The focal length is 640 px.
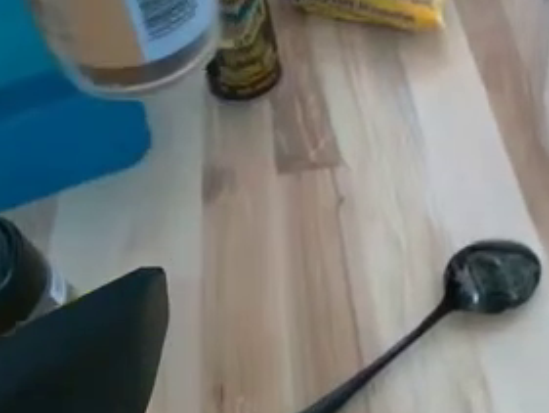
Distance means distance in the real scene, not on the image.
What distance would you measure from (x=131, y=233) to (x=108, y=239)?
0.52 inches

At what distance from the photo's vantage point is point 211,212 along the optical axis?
14.32 inches

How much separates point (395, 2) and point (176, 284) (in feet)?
0.712

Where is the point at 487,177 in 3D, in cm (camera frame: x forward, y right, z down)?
(34.3, 11.8, -1.6)

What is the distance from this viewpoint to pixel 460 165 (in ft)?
1.150

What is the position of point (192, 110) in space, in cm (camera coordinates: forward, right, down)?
(41.2, -5.1, -6.1)

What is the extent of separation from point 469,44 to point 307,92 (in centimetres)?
11.1

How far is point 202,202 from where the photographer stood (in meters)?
0.369

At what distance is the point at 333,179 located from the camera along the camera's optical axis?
361 mm

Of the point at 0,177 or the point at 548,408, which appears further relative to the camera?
the point at 0,177

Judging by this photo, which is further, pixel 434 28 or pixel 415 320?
pixel 434 28

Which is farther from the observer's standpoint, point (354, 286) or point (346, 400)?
point (354, 286)

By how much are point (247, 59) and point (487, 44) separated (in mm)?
156

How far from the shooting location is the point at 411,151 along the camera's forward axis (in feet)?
1.188

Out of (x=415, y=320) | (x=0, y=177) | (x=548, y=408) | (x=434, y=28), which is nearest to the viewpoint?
(x=548, y=408)

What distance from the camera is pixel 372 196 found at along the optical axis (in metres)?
0.349

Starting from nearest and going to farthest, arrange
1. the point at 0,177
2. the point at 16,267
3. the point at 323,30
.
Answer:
the point at 16,267 < the point at 0,177 < the point at 323,30

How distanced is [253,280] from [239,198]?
0.055m

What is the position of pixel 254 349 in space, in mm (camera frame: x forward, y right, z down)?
(312, -9, 69)

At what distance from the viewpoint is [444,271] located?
309 mm

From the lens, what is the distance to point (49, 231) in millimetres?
376

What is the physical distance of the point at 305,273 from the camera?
1.085 ft

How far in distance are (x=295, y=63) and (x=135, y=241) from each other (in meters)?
0.157
